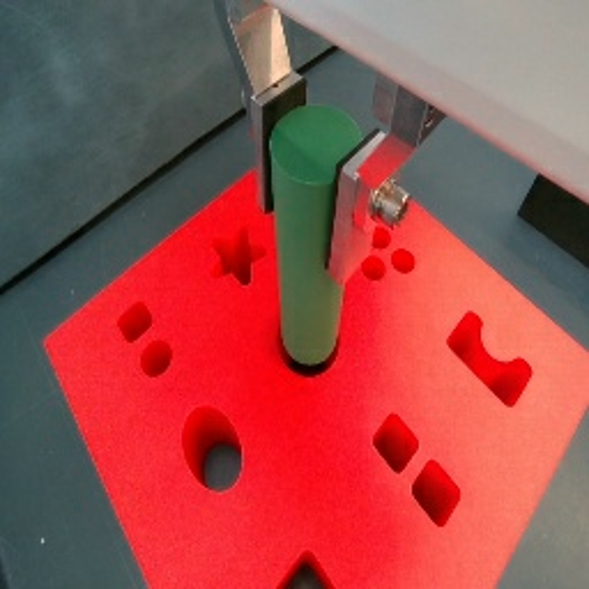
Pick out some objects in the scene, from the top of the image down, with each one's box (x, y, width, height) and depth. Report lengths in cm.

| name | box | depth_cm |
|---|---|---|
| red shape sorting board | [46, 175, 543, 414] | 18.8 |
| black block | [518, 175, 71, 92] | 28.6 |

